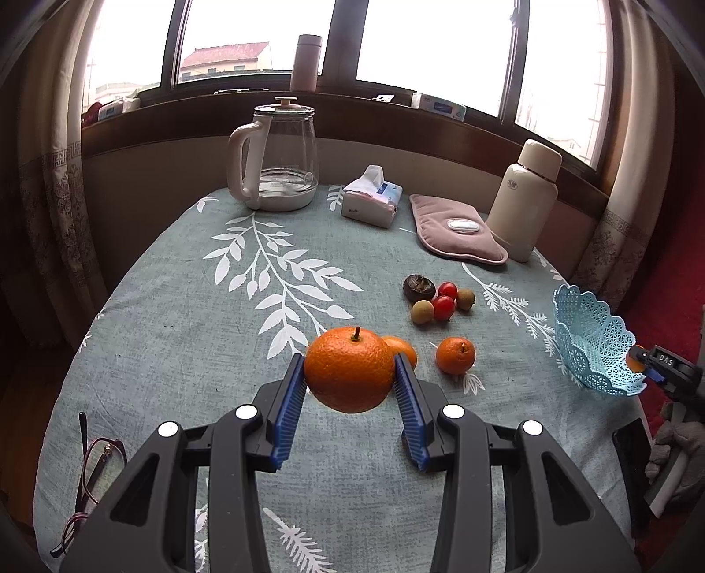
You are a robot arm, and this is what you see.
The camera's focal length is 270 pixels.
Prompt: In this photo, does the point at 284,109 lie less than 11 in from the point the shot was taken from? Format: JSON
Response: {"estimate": false}

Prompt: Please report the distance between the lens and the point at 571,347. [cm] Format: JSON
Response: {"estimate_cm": 23.6}

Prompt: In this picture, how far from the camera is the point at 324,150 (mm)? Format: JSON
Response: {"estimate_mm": 607}

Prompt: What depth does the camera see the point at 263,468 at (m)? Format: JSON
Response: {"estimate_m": 0.062}

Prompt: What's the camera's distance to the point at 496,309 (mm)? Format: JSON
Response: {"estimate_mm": 345}

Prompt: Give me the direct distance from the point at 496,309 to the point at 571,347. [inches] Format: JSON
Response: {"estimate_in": 5.0}

